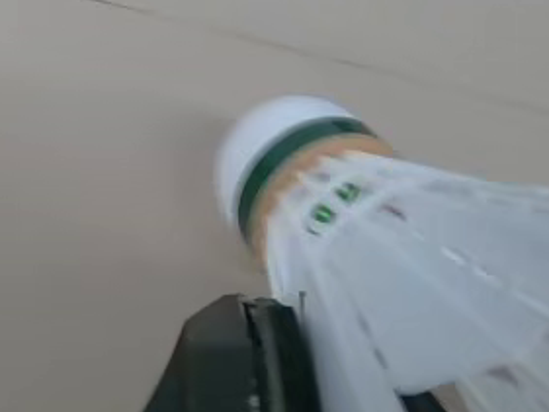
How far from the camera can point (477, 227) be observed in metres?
0.100

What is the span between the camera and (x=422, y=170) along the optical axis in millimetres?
112

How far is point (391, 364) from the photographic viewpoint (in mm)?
76

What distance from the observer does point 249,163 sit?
122 mm

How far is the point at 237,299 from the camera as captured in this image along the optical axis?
9.3 cm

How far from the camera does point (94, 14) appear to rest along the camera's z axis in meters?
0.168

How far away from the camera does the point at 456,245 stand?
0.098m

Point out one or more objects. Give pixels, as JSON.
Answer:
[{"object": "shuttlecock", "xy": [462, 266]}]

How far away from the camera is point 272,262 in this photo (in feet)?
0.368
